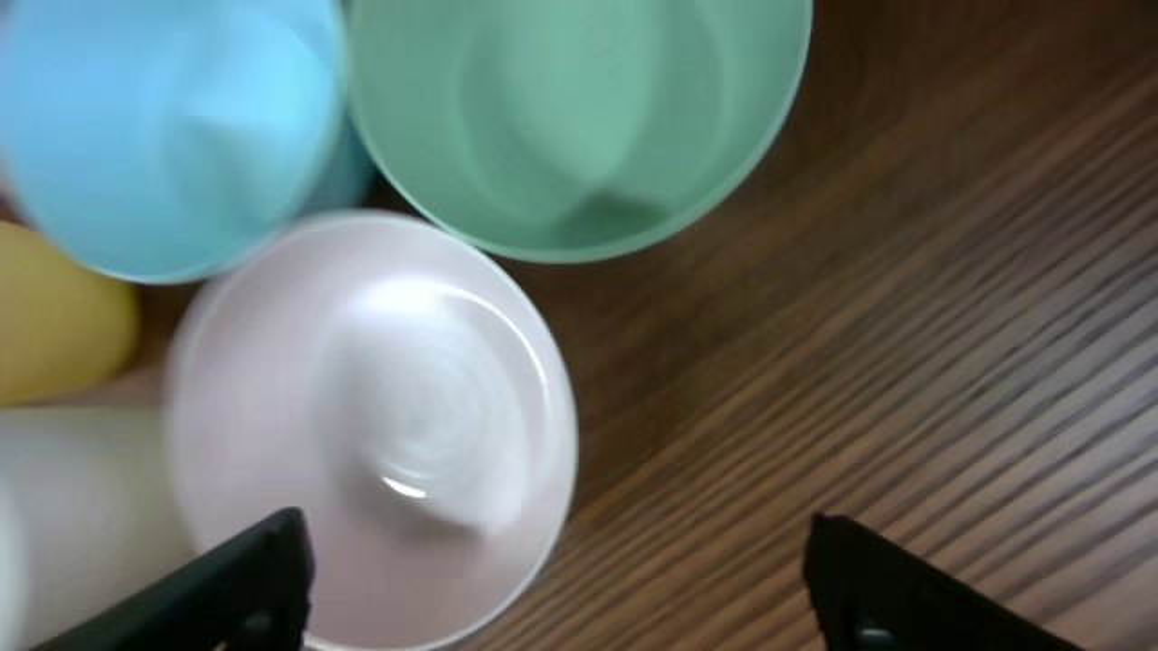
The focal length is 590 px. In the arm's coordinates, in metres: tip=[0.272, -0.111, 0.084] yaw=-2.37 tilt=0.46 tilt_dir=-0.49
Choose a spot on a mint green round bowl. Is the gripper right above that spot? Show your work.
Mint green round bowl: at (569, 120)
Where the gripper would land: (619, 434)
Gap right in the picture ≈ -0.017 m
Gap up in the picture ≈ 0.103 m
Picture right, in the arm's axes = (cos(yaw), sin(yaw)) = (cos(-2.37), sin(-2.37)) = (-0.717, -0.697)
Picture up, in the arm's axes = (-sin(yaw), cos(yaw)) = (0.697, -0.717)
Move = gap right × picture right + gap up × picture up = -0.017 × (-0.717, -0.697) + 0.103 × (0.697, -0.717) = (0.084, -0.062) m
Target = tip + move = (0.272, -0.111) + (0.084, -0.062) = (0.356, -0.173) m
Length of the move = √(0.084² + (-0.062)²) = 0.104 m
Lined up (within 0.02 m)? 0.104 ≥ 0.02, so no
